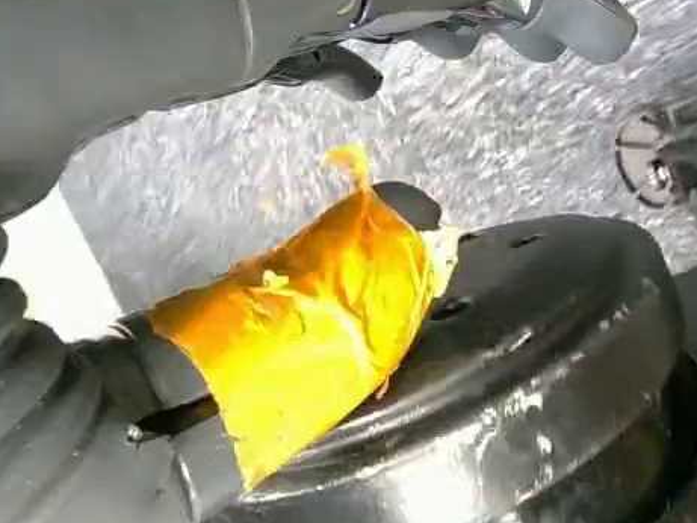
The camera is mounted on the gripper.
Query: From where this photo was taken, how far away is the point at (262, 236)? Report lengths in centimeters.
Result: 91.7 centimeters.
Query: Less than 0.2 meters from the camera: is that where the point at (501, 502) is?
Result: Yes.
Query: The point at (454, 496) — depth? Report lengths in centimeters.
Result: 9.9 centimeters.
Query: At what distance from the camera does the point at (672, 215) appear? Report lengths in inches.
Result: 21.5 inches.
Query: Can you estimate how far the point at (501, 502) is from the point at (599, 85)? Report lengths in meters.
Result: 0.531 meters.
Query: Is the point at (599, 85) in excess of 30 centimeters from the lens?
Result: Yes.
